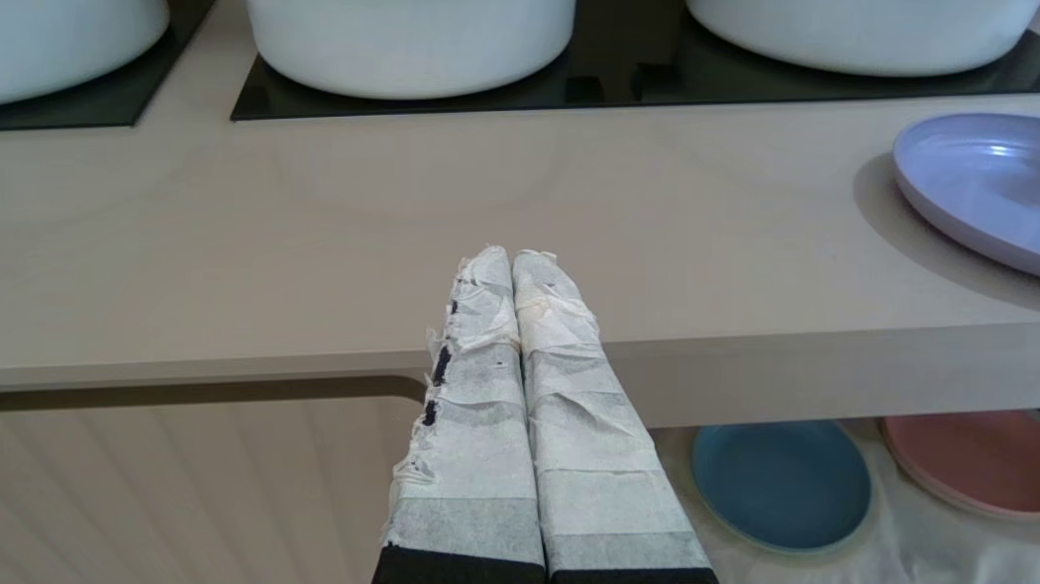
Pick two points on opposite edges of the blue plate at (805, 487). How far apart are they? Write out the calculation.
Physical size ≈ 18.7 cm
Edge pixels: (700, 492), (871, 484)
Apparent size = √((871 − 700)² + (492 − 484)²) = 171 px
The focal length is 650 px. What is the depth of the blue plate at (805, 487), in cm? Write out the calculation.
Depth = focal length × physical size / apparent size = 650 × 18.7 / 171 = 71.1 cm
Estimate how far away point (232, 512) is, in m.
0.461
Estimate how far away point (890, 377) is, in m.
0.397
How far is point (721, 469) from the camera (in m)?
0.769
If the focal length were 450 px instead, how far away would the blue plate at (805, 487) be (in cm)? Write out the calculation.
Depth = focal length × physical size / apparent size = 450 × 18.7 / 171 = 49.2 cm
